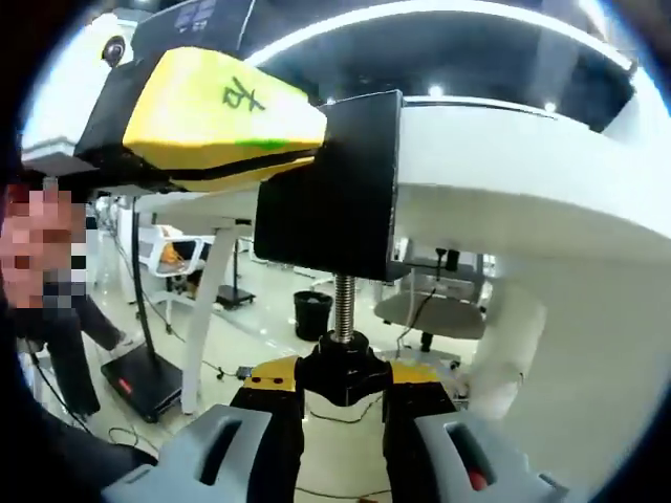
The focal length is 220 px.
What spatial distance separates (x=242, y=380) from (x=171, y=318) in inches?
33.12

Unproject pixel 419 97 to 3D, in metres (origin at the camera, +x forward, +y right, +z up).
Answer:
(2.353, 1.023, 2.100)

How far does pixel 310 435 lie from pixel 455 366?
0.914 m

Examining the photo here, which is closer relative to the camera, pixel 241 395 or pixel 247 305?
pixel 241 395

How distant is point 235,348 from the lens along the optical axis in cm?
107.8

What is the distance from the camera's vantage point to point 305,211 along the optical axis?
0.065m

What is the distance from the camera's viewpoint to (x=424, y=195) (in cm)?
6.0

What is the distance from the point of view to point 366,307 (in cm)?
216.5

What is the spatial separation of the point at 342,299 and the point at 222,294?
74.84 inches

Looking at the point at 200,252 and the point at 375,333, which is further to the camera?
the point at 375,333

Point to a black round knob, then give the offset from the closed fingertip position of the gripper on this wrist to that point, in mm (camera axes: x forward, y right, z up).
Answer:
(343,372), offset (-44, -12, 5)

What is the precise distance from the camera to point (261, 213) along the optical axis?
7.5cm

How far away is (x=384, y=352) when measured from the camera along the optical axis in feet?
4.158

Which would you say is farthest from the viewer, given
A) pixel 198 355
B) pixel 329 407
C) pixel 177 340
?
pixel 177 340

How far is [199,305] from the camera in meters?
0.529

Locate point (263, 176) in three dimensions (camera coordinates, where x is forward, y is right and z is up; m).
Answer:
(0.063, -0.025, 0.024)

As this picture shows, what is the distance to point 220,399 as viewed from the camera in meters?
0.647
